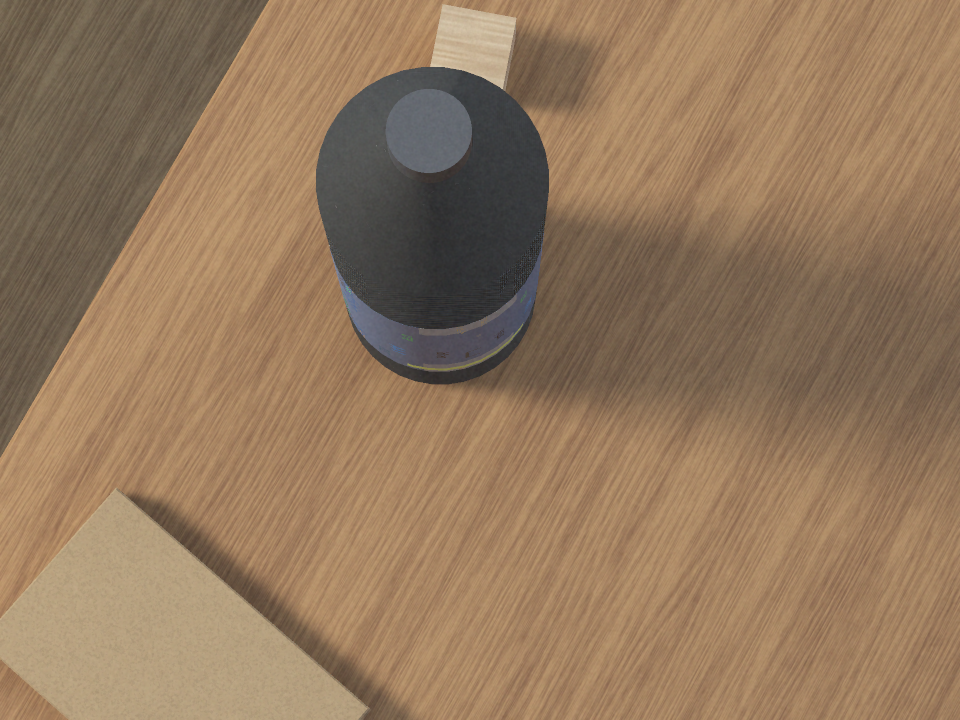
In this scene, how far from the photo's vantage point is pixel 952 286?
1243 millimetres

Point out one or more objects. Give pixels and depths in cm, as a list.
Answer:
- cube [475, 43]: 122.5 cm

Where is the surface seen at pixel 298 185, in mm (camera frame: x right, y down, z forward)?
(-84, -81, 1249)

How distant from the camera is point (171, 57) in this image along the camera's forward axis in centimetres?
200.8

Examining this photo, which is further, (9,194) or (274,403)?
(9,194)

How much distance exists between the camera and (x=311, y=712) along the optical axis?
1192mm

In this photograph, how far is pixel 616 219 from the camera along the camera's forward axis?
4.092ft

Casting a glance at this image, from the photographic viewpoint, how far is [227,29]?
2011 millimetres

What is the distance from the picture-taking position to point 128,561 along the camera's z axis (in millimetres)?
1202

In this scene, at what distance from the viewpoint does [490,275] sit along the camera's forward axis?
1.005 metres

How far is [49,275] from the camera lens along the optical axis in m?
1.982

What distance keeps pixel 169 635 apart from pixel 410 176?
334 millimetres

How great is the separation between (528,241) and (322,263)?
25.4 centimetres

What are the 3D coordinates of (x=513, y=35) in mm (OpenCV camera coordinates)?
(15, -148, 1229)

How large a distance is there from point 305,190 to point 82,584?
20.9cm

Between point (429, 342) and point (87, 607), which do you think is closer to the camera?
point (429, 342)

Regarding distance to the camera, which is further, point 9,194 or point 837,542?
point 9,194

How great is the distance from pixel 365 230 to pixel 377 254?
0.011 m
